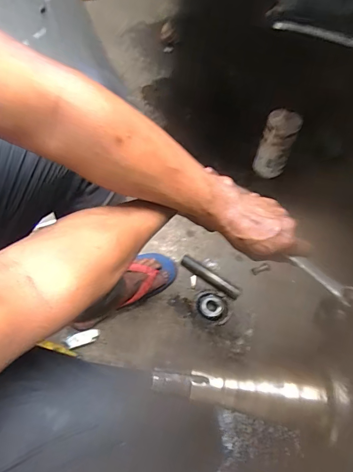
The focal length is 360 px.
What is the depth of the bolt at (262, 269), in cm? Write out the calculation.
Edge pixels: (251, 272), (270, 265)
True size ≈ 4.9 cm
Apparent size = √((270 - 251)² + (272 - 265)²) = 20 px
Depth = focal length · true size / apparent size = 360 · 4.9 / 20 = 88.2 cm
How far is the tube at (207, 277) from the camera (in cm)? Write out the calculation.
Edge pixels: (181, 258), (239, 296)
True size ≈ 16.2 cm
Apparent size = √((239 - 181)² + (296 - 258)²) = 69 px
Depth = focal length · true size / apparent size = 360 · 16.2 / 69 = 84.5 cm
